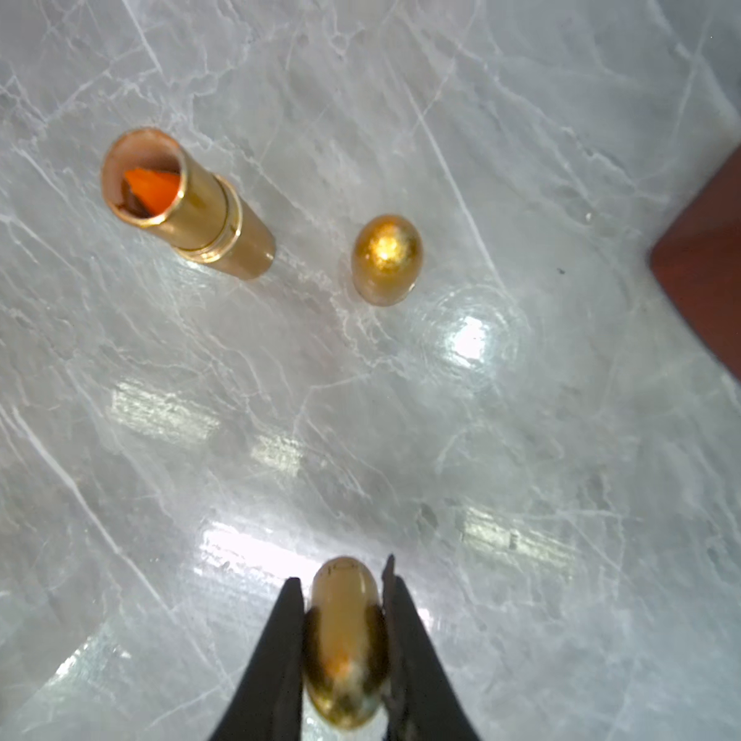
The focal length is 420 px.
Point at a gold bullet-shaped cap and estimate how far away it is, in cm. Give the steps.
Pixel: (388, 248)
Endpoints: (354, 245), (418, 274)
Apparent size = √((418 − 354)² + (274 − 245)²) = 70 px
Physical size ≈ 1.6 cm
Depth = focal length × physical size / apparent size = 420 × 1.6 / 70 = 9.6 cm
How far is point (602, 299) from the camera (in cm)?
12.3
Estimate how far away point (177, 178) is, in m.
0.077
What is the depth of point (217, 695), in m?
0.139
